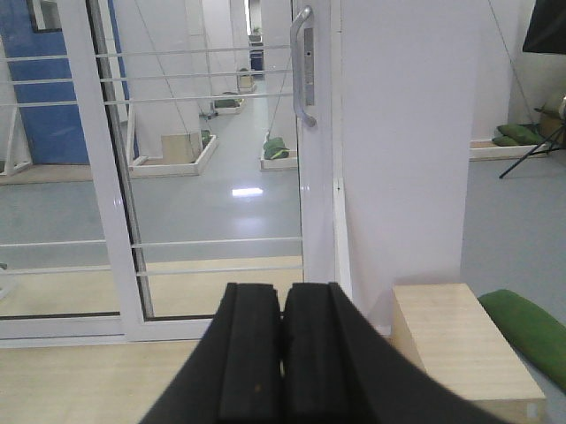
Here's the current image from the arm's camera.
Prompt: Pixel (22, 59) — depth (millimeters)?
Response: 1323 mm

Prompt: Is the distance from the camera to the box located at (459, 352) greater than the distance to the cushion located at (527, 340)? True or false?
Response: False

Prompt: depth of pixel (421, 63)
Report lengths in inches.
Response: 50.4 in

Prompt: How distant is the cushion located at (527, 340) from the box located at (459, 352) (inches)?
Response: 18.5 in

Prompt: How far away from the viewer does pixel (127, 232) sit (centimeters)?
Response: 145.7 cm

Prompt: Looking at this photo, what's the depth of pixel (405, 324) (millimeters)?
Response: 1243 mm

